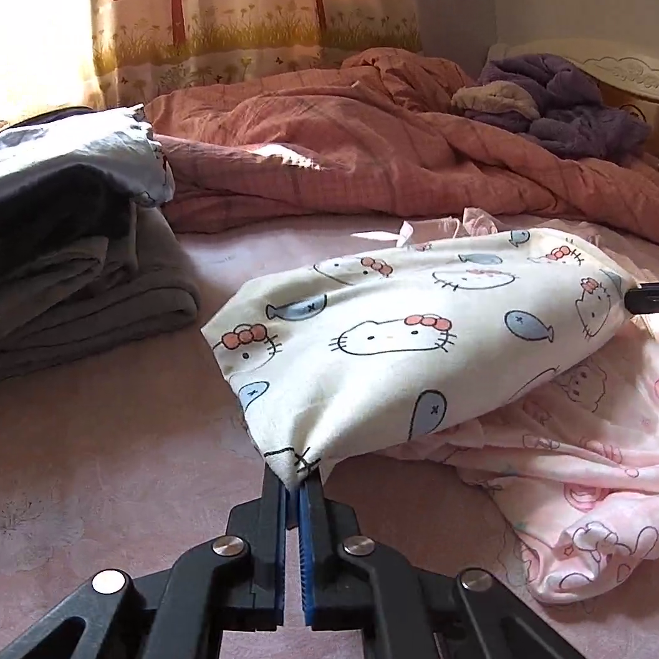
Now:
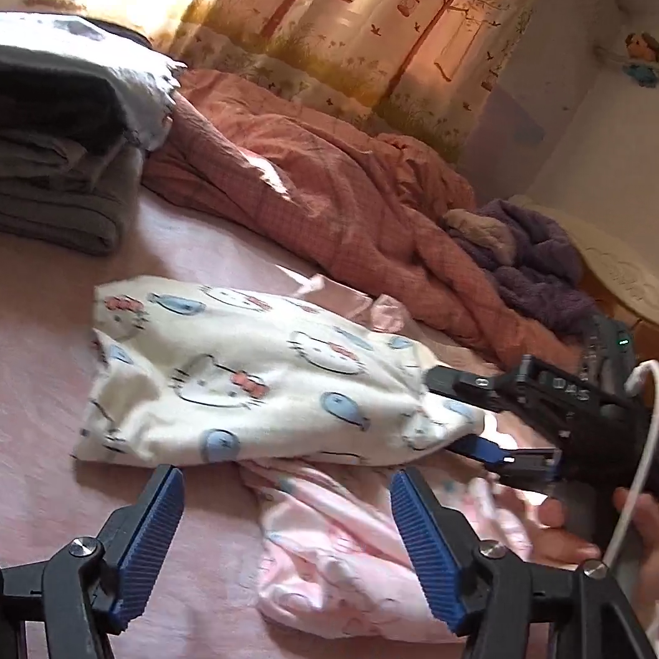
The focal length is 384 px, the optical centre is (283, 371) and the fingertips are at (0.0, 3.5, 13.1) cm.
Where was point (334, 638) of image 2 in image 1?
[609, 590]
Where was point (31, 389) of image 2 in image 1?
[213, 511]
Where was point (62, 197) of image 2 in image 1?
[113, 296]
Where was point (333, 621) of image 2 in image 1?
[606, 577]
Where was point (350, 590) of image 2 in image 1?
[609, 545]
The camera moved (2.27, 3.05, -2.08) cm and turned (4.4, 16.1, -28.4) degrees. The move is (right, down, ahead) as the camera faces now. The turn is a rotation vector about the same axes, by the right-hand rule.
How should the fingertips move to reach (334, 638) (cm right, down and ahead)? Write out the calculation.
Same point in image 1: (609, 590)
Lens distortion: too large to triangulate
Depth ≈ 12.7 cm
Right of the camera ≈ 2.0 cm
Down from the camera ≈ 10.8 cm
Offset = (right, down, depth) − fingertips = (2.0, 10.8, 12.7) − (0.0, 3.5, 13.1) = (2.0, 7.3, -0.4) cm
If I closed now, would that point be between the fingertips? no
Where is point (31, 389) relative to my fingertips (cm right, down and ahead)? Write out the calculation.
Same point in image 1: (213, 511)
Lens distortion: noticeable, but triangulation still works here
With the camera's turn undone = (213, 511) rotated by (-4.4, -16.1, 28.4) degrees = (14, 477)
Shift in y = 477 − 389 = 88 px
Pixels from centre = 477 − 371 = 106 px
Depth = (focal length × move down − pixels from centre × move ahead) / shift = (384 × 3.05 − 106 × (-2.08)) / 88 = (1171.2 − (-220.48)) / 88 = 1391.68 / 88 = 15.8 cm
Right of the camera ≈ -12.3 cm
Down from the camera ≈ 0.9 cm
Offset = (right, down, depth) − fingertips = (-12.3, 0.9, 15.8) − (0.0, 3.5, 13.1) = (-12.3, -2.6, 2.7) cm
If I closed now, would that point be between the fingertips? no
